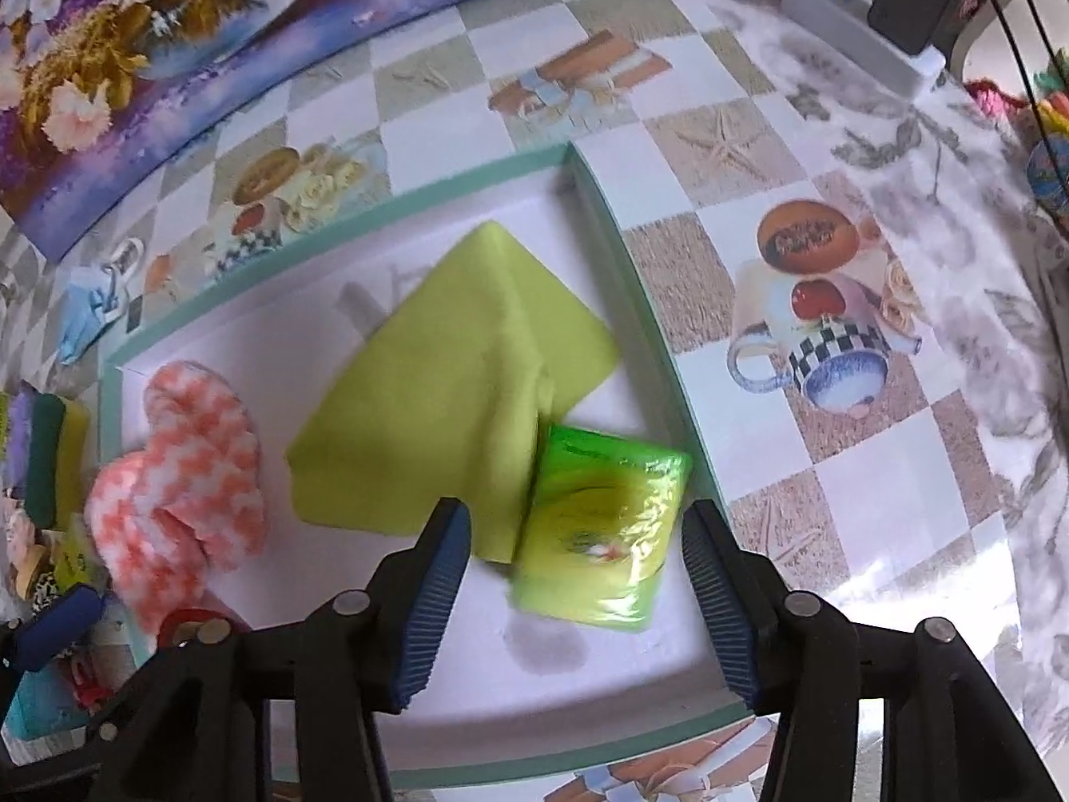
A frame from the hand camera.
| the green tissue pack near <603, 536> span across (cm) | 5 |
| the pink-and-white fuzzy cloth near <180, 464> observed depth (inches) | 6 |
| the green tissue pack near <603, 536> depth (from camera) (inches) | 6 |
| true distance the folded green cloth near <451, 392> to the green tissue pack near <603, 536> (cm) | 8 |
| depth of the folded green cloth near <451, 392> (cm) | 18 |
